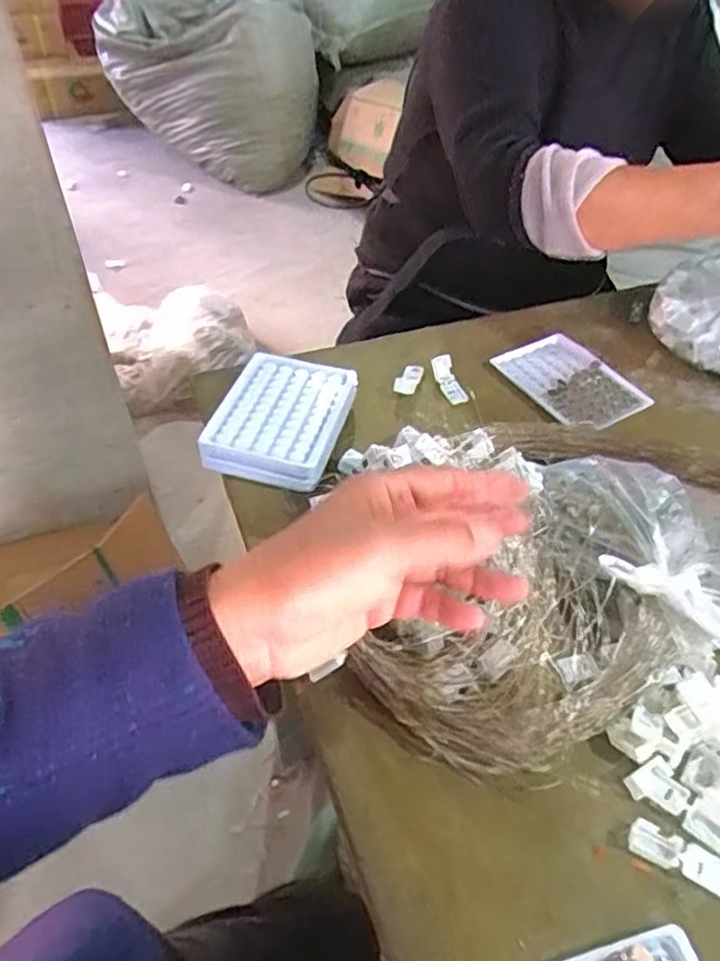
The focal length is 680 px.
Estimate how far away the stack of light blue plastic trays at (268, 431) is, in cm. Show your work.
Edge pixels: (213, 412), (337, 443)
Physical size ~ 10.9 cm
Size in the image = sqrt((337 - 213)**2 + (443 - 412)**2) = 128 px
Distance from the camera = focal length * physical size / size in the image = 680 * 10.9 / 128 = 57.9 cm
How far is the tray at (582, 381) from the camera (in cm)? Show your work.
Edge pixels: (489, 362), (654, 403)
Physical size ~ 16.7 cm
Size in the image = sqrt((654 - 489)**2 + (403 - 362)**2) = 170 px
Distance from the camera = focal length * physical size / size in the image = 680 * 16.7 / 170 = 66.8 cm
